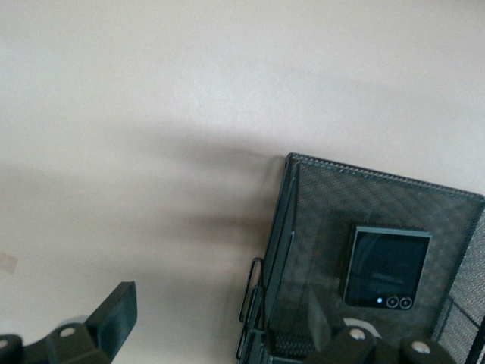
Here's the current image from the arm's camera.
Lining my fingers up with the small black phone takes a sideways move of 14.8 cm right.
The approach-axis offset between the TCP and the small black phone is 11.0 cm.
